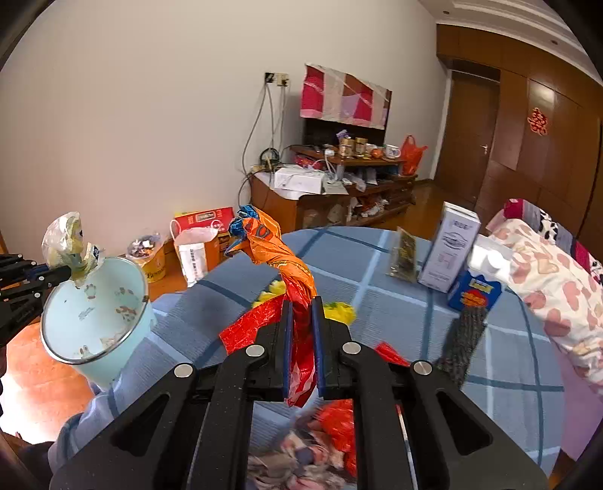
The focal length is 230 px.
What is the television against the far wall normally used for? It is normally used for watching programmes and films.
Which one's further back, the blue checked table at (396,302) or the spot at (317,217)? spot at (317,217)
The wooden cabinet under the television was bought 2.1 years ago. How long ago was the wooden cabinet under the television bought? The wooden cabinet was bought 2.1 years ago.
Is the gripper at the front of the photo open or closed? The gripper is closed, with its fingers close together around a shiny wrapper.
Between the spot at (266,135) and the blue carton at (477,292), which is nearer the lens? blue carton at (477,292)
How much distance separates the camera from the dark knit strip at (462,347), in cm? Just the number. 20.0
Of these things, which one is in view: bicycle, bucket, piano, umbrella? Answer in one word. Bucket
